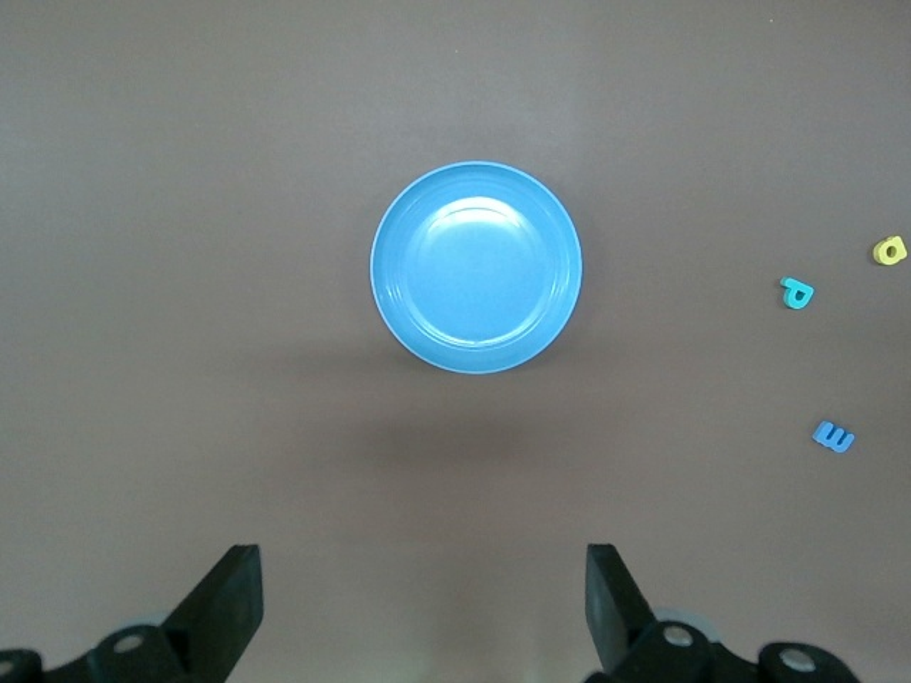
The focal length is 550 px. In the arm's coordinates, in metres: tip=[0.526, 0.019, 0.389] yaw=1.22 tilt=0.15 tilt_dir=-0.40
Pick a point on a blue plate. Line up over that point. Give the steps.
Blue plate: pixel (476, 259)
Spot straight below the gripper: (452, 316)
Error right in the picture: about 0.024 m
Error up in the picture: about 0.054 m
Picture right, in the arm's axes = (cos(yaw), sin(yaw)) = (cos(1.22), sin(1.22)) = (0.344, 0.939)
Picture up, in the arm's axes = (-sin(yaw), cos(yaw)) = (-0.939, 0.344)
Move = error right * picture right + error up * picture up = 0.024 * (0.344, 0.939) + 0.054 * (-0.939, 0.344) = (-0.042, 0.041) m
Goal = tip + move = (0.526, 0.019) + (-0.042, 0.041) = (0.484, 0.060) m
Distance to move = sqrt((-0.042)^2 + 0.041^2) = 0.059 m
Already lined up (within 0.02 m)? 0.059 >= 0.02, so no
